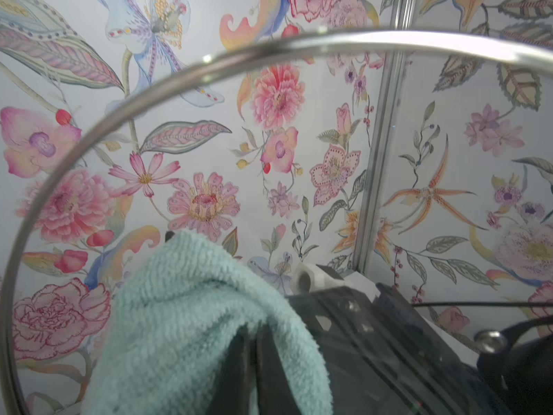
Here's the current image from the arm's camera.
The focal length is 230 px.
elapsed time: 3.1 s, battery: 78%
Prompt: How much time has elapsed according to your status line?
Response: 3.1 seconds

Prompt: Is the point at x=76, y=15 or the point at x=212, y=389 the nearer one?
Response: point at x=212, y=389

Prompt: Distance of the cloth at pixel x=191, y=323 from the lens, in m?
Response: 0.075

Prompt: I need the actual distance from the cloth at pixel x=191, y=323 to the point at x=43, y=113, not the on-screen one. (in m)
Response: 0.379

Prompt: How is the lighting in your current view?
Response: The lighting is rather dim, especially on the dark objects in the lower part of the view.

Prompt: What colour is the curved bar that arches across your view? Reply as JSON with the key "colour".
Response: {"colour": "silver"}

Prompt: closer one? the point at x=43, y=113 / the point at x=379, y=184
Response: point at x=43, y=113

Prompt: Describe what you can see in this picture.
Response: A pale blue-green terry cloth hangs in front of a dark, glossy object, with a curved metal bar arching overhead and a floral-patterned wall behind.

